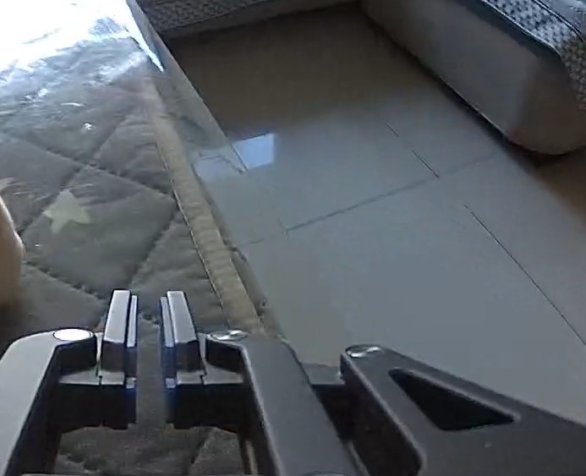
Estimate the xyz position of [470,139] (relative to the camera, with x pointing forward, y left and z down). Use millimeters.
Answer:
(1356, -403, -207)

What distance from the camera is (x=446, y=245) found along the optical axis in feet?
3.751

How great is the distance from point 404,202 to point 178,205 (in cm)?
101.0

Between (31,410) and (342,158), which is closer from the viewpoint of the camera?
(31,410)

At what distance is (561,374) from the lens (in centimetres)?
97.2

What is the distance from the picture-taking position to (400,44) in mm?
1569

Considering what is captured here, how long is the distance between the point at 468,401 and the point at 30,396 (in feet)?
0.188

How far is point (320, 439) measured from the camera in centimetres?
7.1

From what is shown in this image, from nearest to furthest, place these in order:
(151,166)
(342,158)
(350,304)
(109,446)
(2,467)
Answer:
1. (2,467)
2. (109,446)
3. (151,166)
4. (350,304)
5. (342,158)

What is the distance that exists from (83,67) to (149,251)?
0.134 meters

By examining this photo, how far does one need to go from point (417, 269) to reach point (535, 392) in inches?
12.11

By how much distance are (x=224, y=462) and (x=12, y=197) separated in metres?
0.144

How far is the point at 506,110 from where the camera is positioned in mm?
1276

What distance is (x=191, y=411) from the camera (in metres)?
0.094

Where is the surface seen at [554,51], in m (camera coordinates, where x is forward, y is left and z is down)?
(1.078, -0.509, -0.324)

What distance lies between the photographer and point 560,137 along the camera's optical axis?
4.055ft

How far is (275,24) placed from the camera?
1612mm

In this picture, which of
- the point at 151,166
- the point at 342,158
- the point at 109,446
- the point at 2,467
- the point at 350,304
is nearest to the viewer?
the point at 2,467

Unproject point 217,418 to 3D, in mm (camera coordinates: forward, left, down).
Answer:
(95, 11, 28)

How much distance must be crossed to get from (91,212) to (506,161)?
4.015 ft

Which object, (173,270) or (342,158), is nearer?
(173,270)

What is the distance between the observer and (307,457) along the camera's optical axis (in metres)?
0.067

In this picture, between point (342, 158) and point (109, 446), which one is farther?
point (342, 158)
